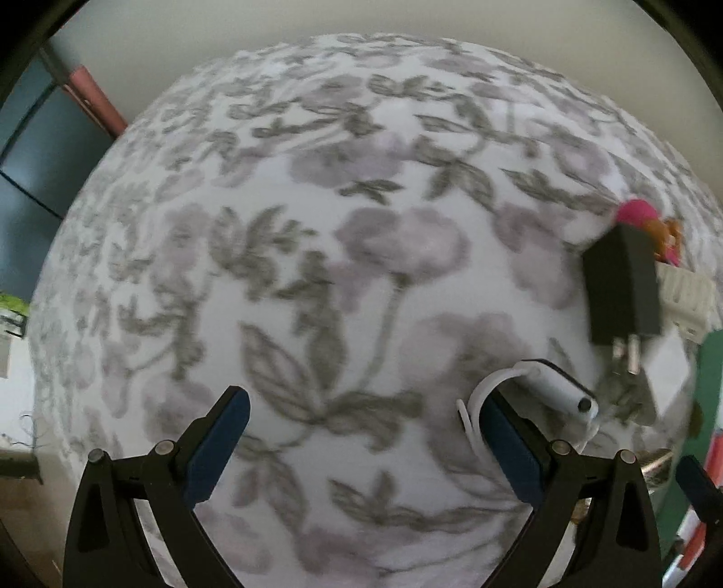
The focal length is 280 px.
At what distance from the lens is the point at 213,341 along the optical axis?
0.137m

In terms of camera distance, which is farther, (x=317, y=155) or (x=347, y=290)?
(x=317, y=155)

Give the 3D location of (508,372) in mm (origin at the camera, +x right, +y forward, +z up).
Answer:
(62, 103, -26)

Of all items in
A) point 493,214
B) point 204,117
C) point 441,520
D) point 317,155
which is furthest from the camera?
point 204,117

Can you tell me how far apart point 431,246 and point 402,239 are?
0.58 inches

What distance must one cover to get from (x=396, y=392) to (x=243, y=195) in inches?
6.03

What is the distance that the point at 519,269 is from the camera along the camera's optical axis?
121 mm

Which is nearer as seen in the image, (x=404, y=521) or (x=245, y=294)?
(x=404, y=521)

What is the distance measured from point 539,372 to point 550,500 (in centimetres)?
6.0

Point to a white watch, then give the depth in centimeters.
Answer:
(549, 385), 9.0 centimeters

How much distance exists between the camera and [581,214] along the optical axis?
122 mm

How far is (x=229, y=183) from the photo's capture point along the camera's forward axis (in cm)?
17.0

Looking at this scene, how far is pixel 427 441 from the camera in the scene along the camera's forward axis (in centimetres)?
10.8

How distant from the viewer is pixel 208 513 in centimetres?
10.9

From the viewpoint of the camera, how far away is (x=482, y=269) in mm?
125

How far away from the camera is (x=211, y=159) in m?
0.189

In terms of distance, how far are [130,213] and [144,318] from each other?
0.139 meters

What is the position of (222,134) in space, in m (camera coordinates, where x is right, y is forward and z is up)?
(-0.131, 0.200, 0.167)
